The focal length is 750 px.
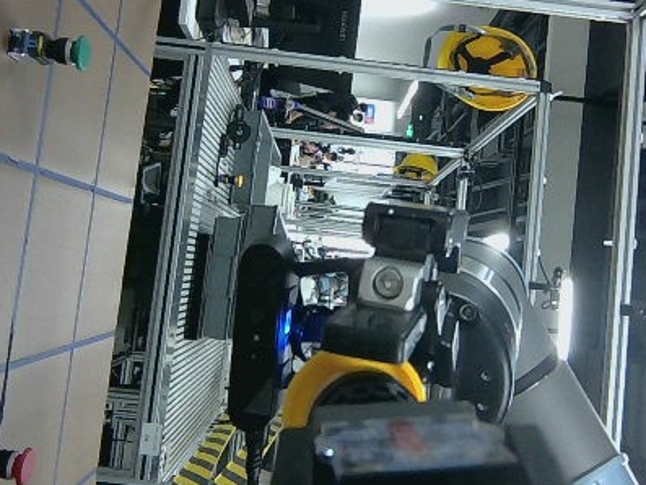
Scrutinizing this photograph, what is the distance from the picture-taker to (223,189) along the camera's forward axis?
218.8cm

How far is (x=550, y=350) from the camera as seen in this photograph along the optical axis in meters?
0.42

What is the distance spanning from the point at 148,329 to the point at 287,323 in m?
1.59

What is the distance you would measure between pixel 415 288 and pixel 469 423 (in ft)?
0.24

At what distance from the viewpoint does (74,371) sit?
1190mm

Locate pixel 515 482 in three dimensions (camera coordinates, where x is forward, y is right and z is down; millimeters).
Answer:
(139, 35, 44)

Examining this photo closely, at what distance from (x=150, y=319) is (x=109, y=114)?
78.5cm

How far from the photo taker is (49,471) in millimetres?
1140

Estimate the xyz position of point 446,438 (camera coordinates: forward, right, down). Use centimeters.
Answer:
(14.4, 2.3, 3.7)

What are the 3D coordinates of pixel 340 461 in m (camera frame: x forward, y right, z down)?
(0.134, 0.003, 0.038)

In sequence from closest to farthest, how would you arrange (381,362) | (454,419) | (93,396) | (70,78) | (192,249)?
(454,419)
(381,362)
(70,78)
(93,396)
(192,249)

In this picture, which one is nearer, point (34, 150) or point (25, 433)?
point (34, 150)

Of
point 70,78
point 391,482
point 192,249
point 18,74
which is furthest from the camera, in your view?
point 192,249

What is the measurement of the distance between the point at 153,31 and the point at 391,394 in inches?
51.60

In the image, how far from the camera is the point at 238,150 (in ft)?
7.43

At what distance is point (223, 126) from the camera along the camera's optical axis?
6.895 feet

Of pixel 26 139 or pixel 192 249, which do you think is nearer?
pixel 26 139

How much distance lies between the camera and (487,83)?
178.0 centimetres

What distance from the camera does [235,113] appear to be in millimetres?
2200

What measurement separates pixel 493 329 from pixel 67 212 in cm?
87.3

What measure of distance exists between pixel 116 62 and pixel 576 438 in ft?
3.20

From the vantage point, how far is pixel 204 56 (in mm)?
1791

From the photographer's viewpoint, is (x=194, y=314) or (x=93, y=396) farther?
(x=194, y=314)
